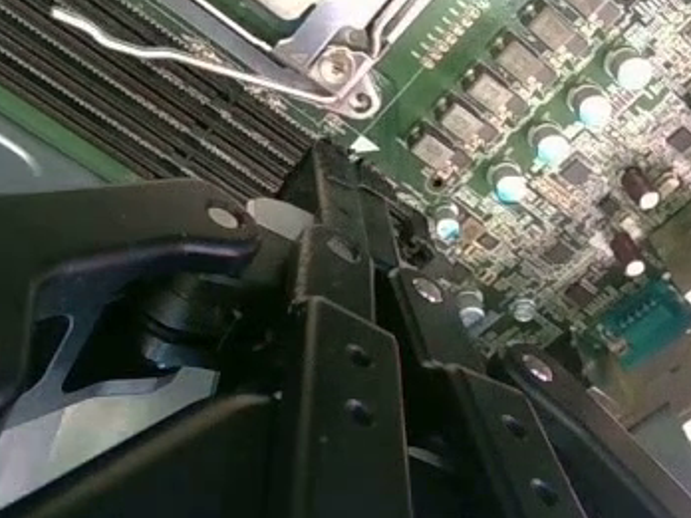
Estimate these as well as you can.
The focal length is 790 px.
**Question:** Measured from the camera, is the thin metal locking lever at [163, 50] farther than point [112, 471]?
**Answer:** yes

**Question:** Guess how far point [181, 181] is from the lens. Report lengths in inches. Digits only.
**Answer:** 4.4

**Question:** Of point [513, 368] and point [469, 213], is the latter farther from the camera?
**Answer:** yes

**Question:** In this picture, how far from the camera is point [680, 513], in inches? Digits only.
**Answer:** 4.0

**Question:** How far apart are the thin metal locking lever at [163, 50] and point [560, 391] in real space, point to point, in inches? Digits only.
**Answer:** 5.1

**Question:** what depth is point [153, 368] at
Report lengths in inches. Digits only.
**Answer:** 4.1

